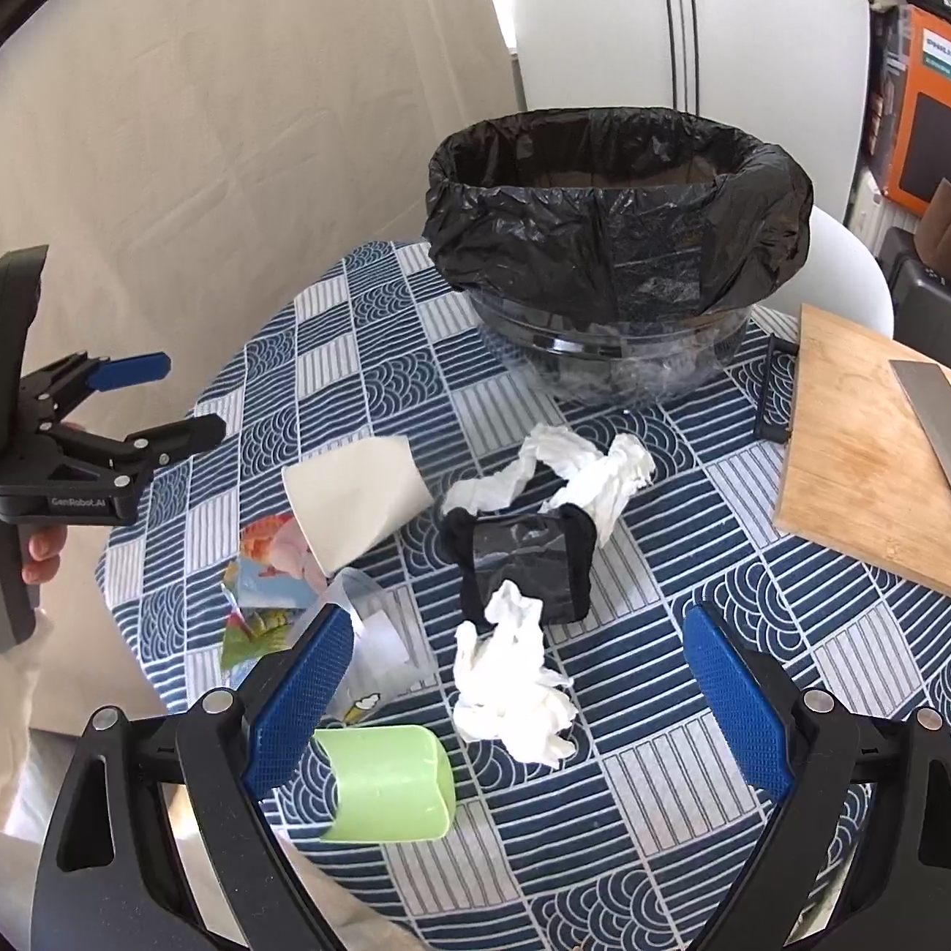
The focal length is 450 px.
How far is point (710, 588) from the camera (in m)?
0.259
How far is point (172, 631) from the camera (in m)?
0.303
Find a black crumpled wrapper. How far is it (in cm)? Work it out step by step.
Pixel: (521, 564)
Edges: (460, 571), (592, 567)
Size in pixels = √((592 - 460)² + (571 - 567)²) = 132 px
Real size ≈ 7.0 cm
Distance from the camera = focal length × real size / size in pixels = 450 × 7.0 / 132 = 23.9 cm
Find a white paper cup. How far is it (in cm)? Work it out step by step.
Pixel: (357, 502)
Edges: (337, 447), (379, 543)
Size in pixels = √((379 - 337)² + (543 - 447)²) = 105 px
Real size ≈ 7.0 cm
Distance from the camera = focal length × real size / size in pixels = 450 × 7.0 / 105 = 30.0 cm
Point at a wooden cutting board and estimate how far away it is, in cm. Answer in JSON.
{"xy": [880, 469], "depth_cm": 25.4}
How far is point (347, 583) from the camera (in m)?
0.248
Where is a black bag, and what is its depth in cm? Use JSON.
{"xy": [617, 235], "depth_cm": 18.8}
